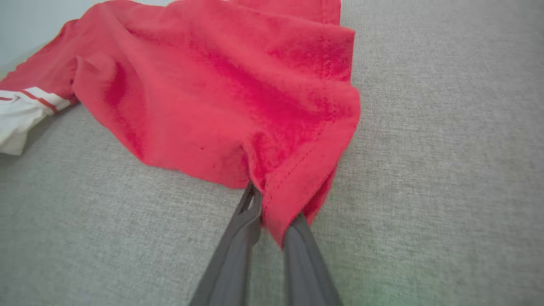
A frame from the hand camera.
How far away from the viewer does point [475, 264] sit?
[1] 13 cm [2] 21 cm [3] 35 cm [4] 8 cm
4
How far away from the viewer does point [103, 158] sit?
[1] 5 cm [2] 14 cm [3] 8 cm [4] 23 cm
2
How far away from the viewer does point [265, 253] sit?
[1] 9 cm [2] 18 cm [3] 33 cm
1
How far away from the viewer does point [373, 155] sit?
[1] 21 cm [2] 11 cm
2
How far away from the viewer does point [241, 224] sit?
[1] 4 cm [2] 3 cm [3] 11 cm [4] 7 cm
4
